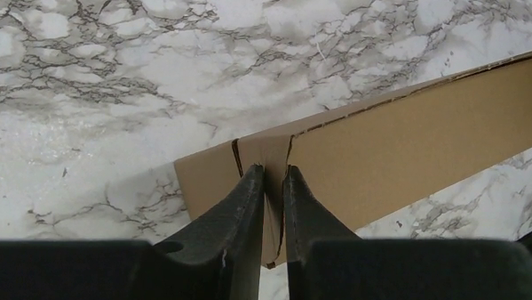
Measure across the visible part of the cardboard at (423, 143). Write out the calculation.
Real size ~ 5.9 cm
Endpoints: (406, 88), (438, 190)
Size in the image = sqrt((438 - 406)**2 + (190 - 88)**2) = 107 px
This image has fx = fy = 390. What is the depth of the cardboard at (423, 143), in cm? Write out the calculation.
Distance from the camera = focal length * real size / size in the image = 390 * 5.9 / 107 = 21.5 cm
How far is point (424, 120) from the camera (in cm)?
20.9
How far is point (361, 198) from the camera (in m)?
0.190
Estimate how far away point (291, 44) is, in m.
0.398
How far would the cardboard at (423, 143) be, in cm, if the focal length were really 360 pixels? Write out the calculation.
Distance from the camera = focal length * real size / size in the image = 360 * 5.9 / 107 = 19.9 cm
